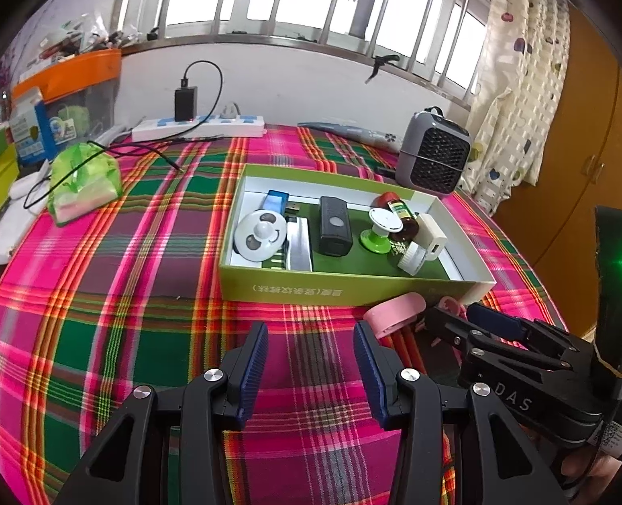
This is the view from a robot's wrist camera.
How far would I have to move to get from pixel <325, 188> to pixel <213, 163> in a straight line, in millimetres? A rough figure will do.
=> 157
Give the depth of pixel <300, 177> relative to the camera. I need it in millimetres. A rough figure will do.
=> 259
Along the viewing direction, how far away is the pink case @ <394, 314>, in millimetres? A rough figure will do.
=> 159
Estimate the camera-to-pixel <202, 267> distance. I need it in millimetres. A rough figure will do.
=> 179
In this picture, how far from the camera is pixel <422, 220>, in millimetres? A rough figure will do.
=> 240
